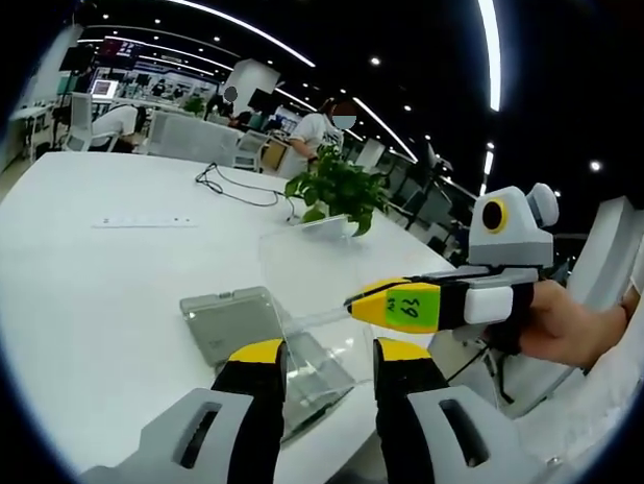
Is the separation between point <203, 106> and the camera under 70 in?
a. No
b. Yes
a
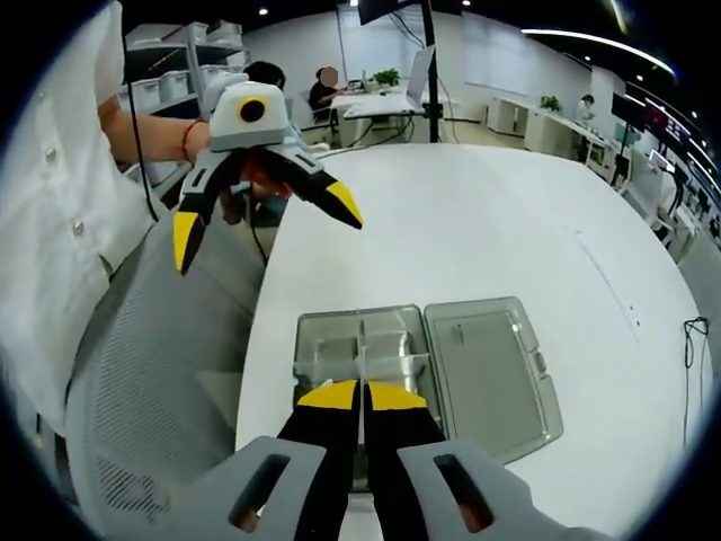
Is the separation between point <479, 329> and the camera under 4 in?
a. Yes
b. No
b
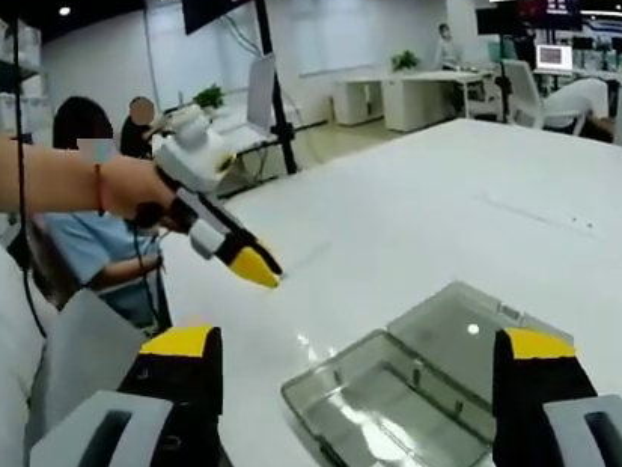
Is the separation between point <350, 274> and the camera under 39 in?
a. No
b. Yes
b
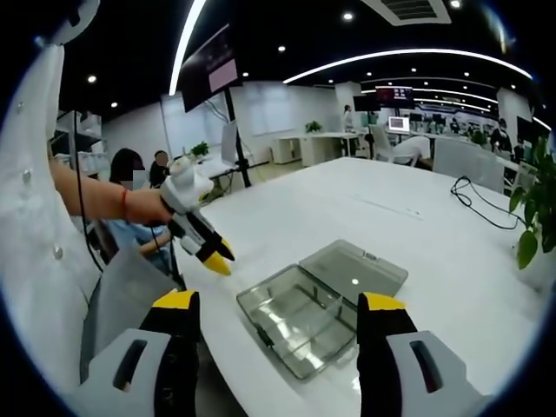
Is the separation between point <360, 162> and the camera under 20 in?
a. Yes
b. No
b
